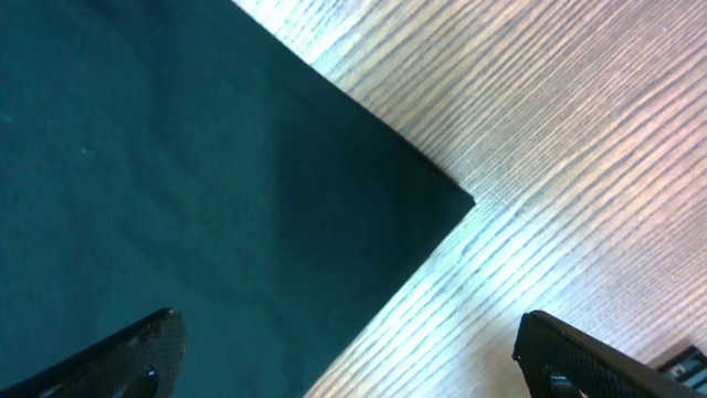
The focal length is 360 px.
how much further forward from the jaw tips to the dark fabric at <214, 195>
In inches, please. 5.7 in.
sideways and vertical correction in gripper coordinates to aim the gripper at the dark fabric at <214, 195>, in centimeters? 9.1 cm to the left / 2.6 cm down.
